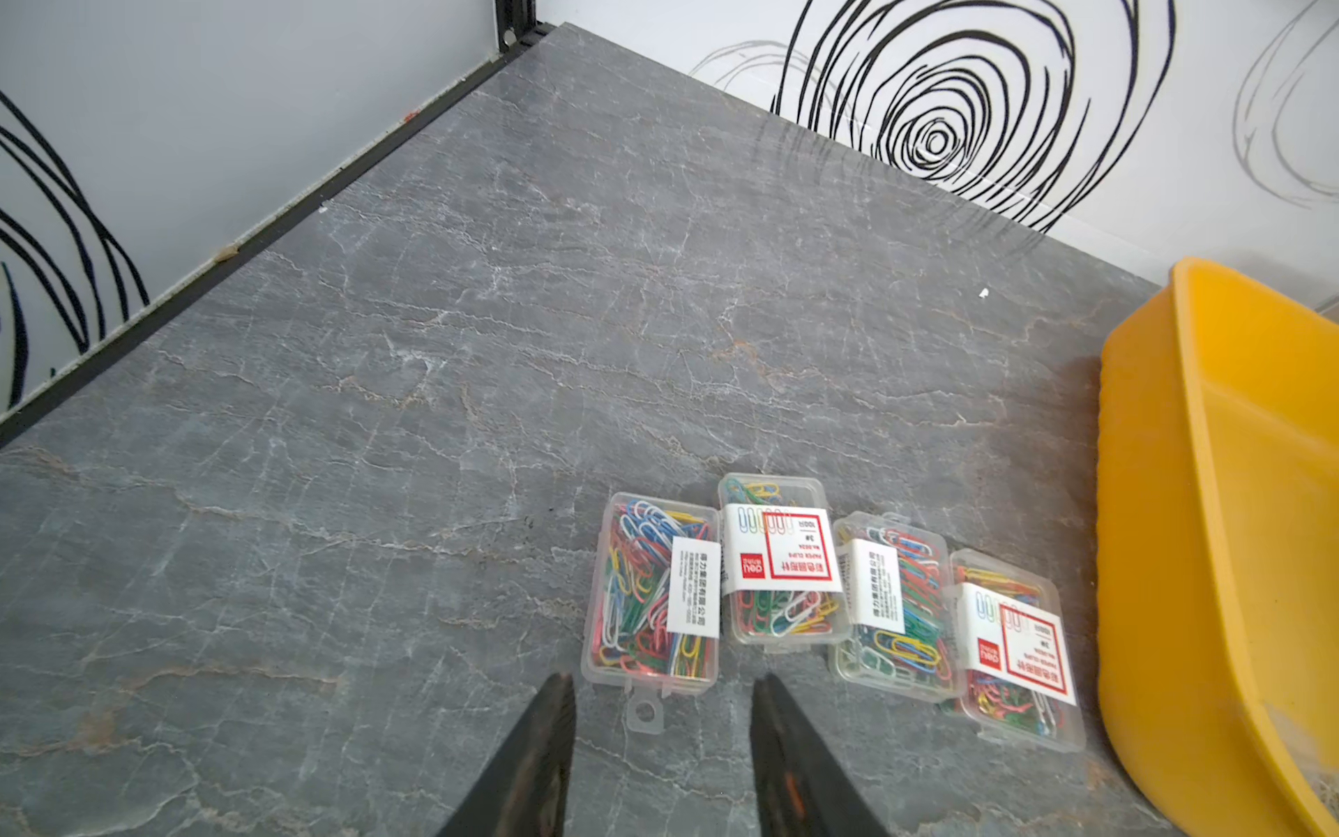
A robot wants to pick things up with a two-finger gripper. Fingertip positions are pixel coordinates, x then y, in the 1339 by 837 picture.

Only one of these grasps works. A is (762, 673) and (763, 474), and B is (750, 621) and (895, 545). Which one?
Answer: A

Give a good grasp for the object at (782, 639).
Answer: [[831, 504], [838, 707]]

